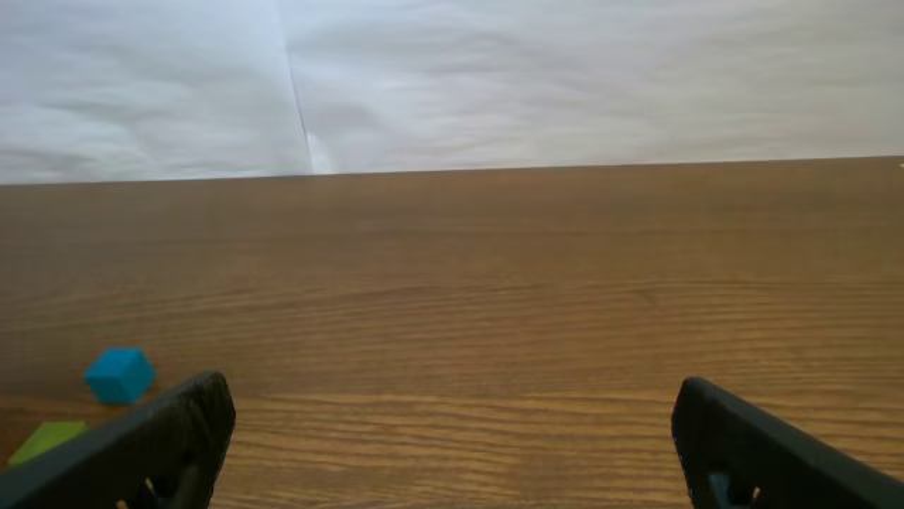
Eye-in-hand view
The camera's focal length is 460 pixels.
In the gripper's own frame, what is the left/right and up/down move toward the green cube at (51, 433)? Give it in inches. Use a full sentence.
To center the green cube at (51, 433) on the tool axis, the gripper moves 9.2 inches left and 5.6 inches down.

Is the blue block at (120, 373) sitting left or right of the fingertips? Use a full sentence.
In this image, the blue block at (120, 373) sits on the gripper's left.

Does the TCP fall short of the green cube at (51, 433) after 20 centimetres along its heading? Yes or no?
no

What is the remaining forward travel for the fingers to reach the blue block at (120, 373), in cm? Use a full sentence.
The gripper's remaining advance to be level with the blue block at (120, 373) is 15.9 centimetres.

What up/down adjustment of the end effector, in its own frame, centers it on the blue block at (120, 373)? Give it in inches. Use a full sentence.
The up/down offset of the blue block at (120, 373) from the tool axis, in the gripper frame, is 5.6 inches down.

